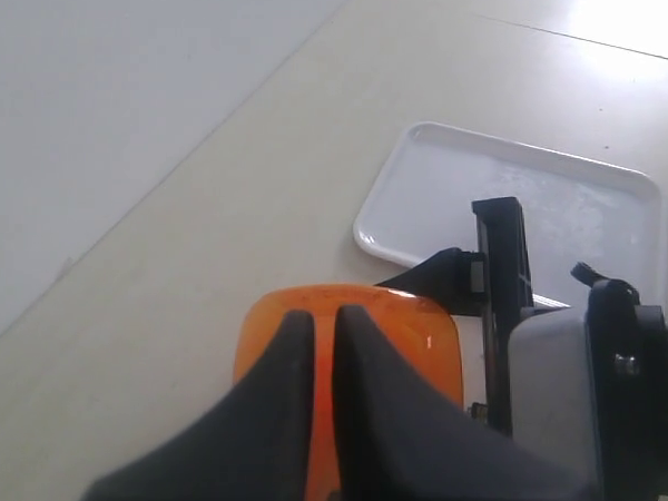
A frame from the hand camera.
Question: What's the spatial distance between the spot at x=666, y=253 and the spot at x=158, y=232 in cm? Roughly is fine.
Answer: 44 centimeters.

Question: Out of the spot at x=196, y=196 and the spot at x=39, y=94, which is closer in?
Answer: The spot at x=39, y=94.

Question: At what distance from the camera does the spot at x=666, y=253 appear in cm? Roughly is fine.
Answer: 46 centimeters.

